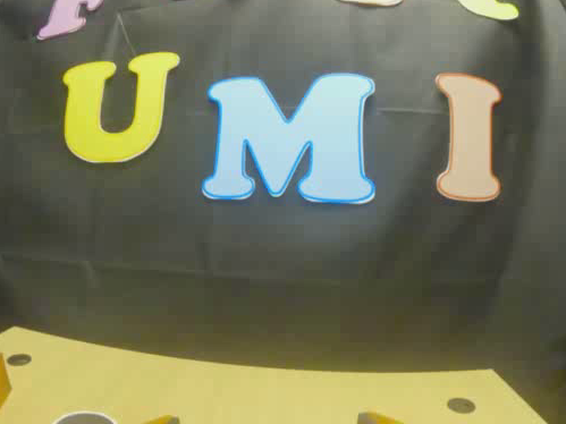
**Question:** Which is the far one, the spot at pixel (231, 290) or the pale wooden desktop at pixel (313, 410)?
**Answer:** spot at pixel (231, 290)

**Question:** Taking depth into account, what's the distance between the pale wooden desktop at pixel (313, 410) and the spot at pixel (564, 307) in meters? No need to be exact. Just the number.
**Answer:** 0.62

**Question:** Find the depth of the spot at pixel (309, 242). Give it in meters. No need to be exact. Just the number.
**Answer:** 0.70

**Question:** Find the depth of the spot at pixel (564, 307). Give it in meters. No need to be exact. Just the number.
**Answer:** 0.62

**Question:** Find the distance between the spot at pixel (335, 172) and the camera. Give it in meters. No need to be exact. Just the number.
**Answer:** 0.70

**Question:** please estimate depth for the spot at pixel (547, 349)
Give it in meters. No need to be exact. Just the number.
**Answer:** 0.61

